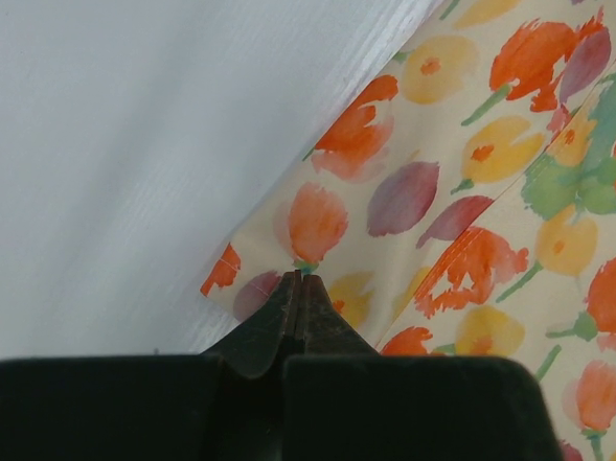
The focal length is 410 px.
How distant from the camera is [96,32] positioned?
0.147m

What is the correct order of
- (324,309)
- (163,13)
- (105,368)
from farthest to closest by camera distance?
(163,13), (324,309), (105,368)

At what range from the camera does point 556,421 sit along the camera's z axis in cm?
16.4

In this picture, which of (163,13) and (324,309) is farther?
(163,13)

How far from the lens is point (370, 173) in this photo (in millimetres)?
149

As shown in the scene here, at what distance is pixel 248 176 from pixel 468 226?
85 mm

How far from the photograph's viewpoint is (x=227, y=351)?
0.078 metres

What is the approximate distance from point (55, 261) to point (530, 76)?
188mm

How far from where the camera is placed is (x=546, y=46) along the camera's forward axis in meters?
0.143

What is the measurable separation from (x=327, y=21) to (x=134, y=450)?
0.152 metres

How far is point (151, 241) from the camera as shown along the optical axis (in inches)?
6.12

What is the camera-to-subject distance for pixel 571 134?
151 mm

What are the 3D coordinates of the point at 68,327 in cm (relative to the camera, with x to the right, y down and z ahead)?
(-9.2, 3.7, 15.8)

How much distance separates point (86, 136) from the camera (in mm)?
150

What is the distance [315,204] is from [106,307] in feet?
0.294

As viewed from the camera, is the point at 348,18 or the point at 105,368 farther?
the point at 348,18

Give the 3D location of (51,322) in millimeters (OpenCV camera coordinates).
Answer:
(-98, 35, 157)

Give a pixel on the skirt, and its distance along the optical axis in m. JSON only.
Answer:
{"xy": [483, 188], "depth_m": 0.151}
